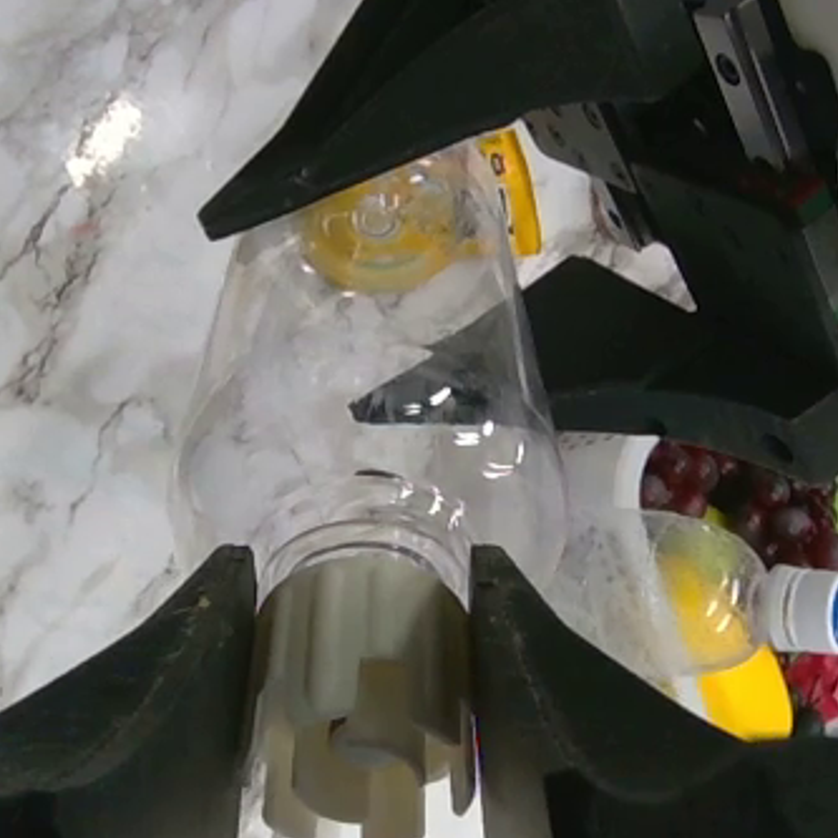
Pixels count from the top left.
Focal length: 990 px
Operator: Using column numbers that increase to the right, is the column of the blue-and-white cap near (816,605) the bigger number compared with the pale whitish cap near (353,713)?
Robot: yes
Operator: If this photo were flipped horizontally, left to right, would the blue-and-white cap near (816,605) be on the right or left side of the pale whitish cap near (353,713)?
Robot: left
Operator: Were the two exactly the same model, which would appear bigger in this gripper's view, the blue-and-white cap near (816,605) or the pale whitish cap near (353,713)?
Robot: the pale whitish cap
